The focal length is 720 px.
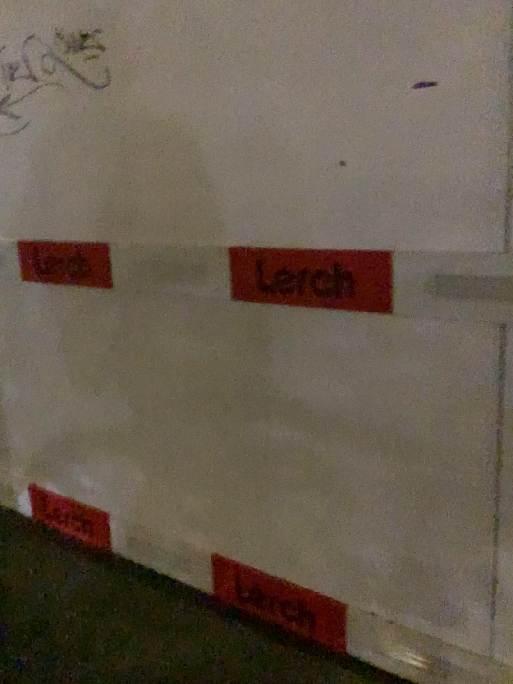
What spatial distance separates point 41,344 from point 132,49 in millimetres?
1124

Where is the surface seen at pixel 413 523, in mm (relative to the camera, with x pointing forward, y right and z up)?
(1833, 396, -458)

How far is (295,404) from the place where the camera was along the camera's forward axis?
1993 millimetres

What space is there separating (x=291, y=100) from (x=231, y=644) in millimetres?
1517

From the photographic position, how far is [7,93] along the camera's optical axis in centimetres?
250

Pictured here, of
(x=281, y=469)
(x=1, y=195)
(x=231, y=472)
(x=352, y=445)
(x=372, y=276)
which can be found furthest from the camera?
(x=1, y=195)

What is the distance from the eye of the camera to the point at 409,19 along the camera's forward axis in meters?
1.56

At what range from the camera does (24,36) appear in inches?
93.4

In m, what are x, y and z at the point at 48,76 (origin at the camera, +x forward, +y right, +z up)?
(2.34, -0.67, 0.85)

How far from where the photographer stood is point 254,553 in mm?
2218

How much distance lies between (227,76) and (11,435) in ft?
5.91

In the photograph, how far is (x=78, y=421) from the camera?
2.64 metres

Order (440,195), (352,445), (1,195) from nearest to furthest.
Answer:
(440,195) < (352,445) < (1,195)

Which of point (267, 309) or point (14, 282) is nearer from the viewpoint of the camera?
point (267, 309)

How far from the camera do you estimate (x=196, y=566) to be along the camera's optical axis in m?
2.37

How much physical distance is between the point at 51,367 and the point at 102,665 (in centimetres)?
109

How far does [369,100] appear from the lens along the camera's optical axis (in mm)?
1660

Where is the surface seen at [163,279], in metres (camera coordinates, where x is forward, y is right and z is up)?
(2.20, -0.28, 0.19)

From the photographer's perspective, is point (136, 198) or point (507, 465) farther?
point (136, 198)

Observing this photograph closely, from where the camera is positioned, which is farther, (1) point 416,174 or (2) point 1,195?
(2) point 1,195

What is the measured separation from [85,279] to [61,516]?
0.98 meters

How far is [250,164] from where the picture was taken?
1.91 m

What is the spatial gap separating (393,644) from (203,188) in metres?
1.34
